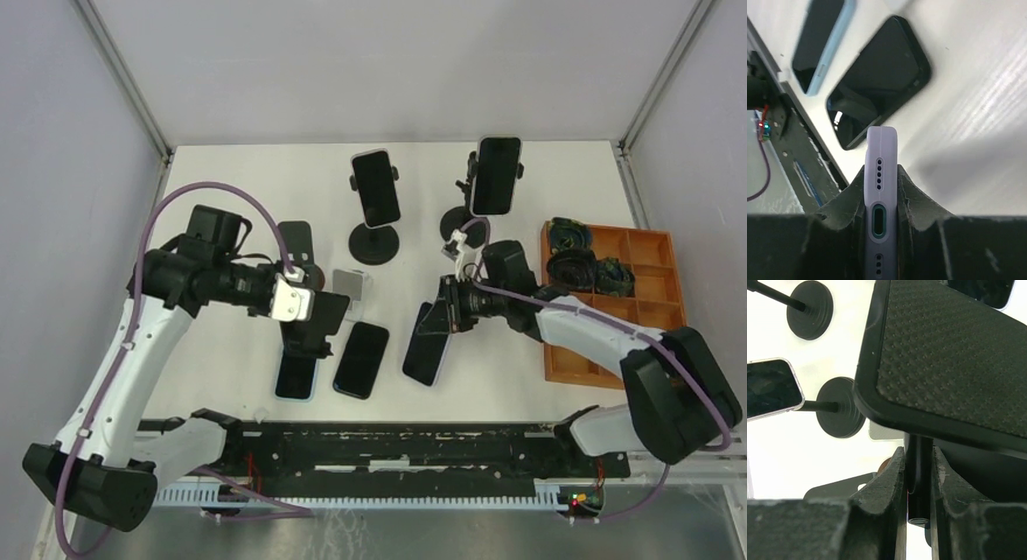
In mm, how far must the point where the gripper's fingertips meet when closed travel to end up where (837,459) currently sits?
367

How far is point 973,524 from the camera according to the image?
36 mm

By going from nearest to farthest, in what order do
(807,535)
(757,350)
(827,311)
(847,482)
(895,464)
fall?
(807,535) < (895,464) < (847,482) < (827,311) < (757,350)

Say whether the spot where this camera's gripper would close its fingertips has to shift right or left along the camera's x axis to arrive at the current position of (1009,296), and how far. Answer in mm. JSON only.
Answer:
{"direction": "right", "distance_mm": 145}

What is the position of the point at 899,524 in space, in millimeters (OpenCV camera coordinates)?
(4, 30, 74)

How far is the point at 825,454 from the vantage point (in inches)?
20.08

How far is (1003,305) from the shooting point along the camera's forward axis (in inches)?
12.52

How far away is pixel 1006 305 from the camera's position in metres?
0.324

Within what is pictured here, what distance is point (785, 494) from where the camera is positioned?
1.883 feet

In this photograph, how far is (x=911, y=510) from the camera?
108mm

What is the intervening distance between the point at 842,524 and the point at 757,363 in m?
0.362

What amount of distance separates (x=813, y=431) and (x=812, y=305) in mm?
240

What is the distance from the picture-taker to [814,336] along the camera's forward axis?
0.512 metres

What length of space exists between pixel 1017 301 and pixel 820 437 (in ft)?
1.346

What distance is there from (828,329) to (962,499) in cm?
48.9

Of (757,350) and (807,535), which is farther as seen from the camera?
(757,350)

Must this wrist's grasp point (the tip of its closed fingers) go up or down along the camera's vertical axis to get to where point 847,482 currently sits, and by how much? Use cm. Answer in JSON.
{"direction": "down", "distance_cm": 6.6}

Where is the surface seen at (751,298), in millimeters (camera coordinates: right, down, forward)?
(-308, -280, 627)

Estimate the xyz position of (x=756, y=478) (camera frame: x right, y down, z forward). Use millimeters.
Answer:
(-299, 134, 628)

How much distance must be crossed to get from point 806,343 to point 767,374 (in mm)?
207

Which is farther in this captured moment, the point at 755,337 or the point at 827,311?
the point at 755,337

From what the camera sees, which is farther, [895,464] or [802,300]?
[802,300]

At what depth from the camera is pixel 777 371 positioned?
1.167ft

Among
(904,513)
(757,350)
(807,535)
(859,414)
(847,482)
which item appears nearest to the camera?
(807,535)

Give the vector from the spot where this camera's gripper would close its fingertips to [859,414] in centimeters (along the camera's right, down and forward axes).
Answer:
(-6.5, -2.9, 30.1)

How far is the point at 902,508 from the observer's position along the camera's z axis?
0.086m

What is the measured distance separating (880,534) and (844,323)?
0.480 m
